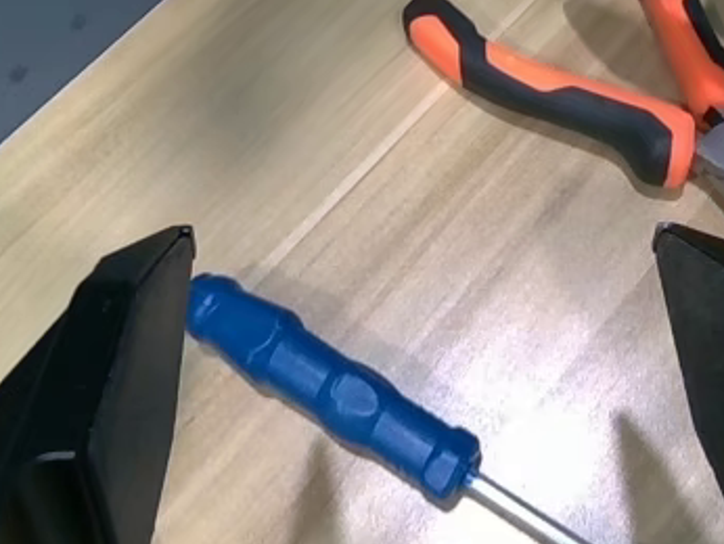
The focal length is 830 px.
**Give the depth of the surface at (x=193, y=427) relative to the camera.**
22.8 centimeters

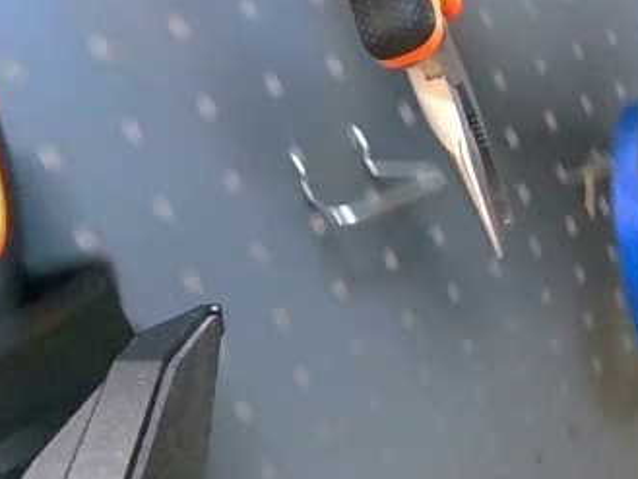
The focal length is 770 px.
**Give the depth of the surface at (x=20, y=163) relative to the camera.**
23.0 centimeters

